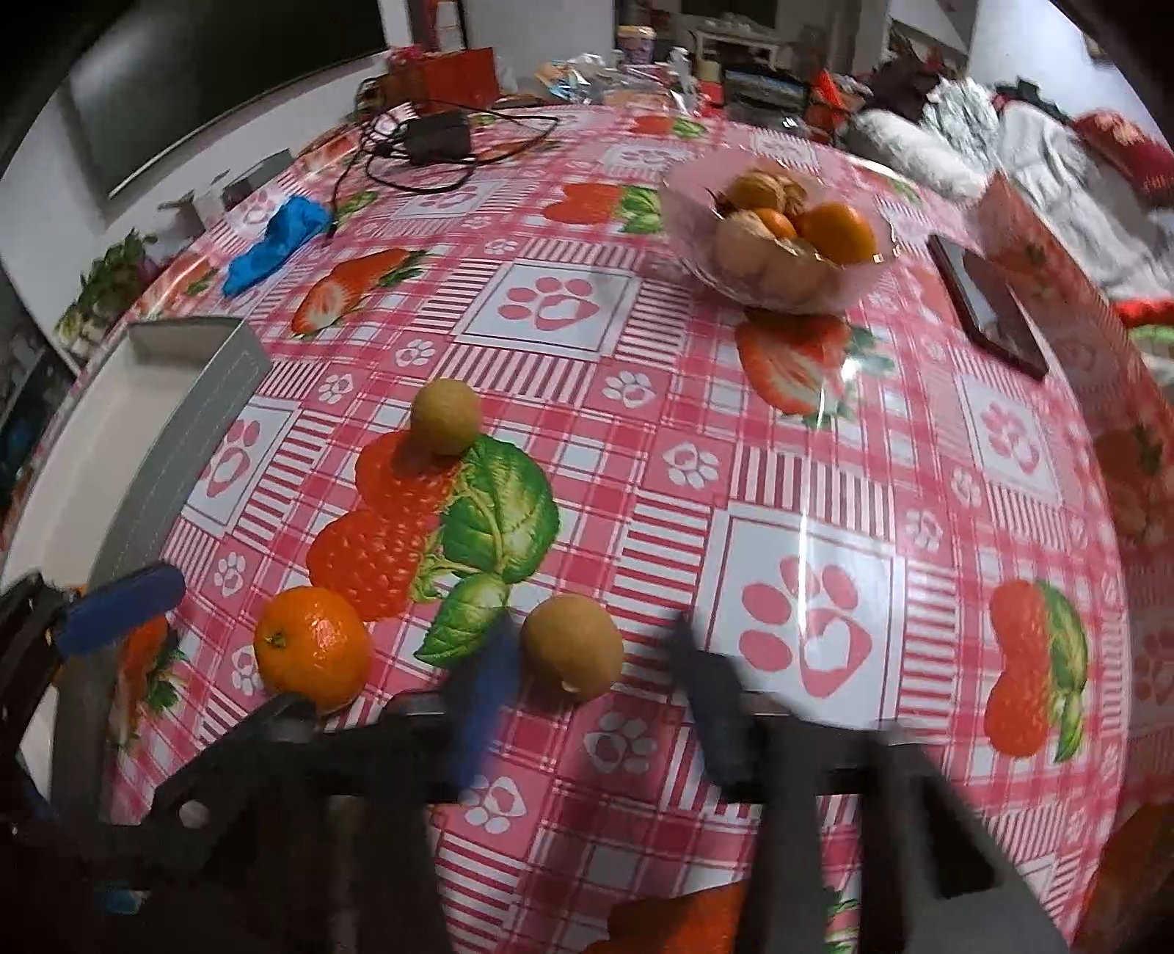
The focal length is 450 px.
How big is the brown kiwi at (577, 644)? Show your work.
Physical size ≈ 2.4 cm
Edges: (533, 670), (615, 624)
Apparent size = √((615 − 533)² + (670 − 624)²) = 94 px
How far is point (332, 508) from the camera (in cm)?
14.8
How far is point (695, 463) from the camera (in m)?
0.153
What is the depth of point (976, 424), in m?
0.162
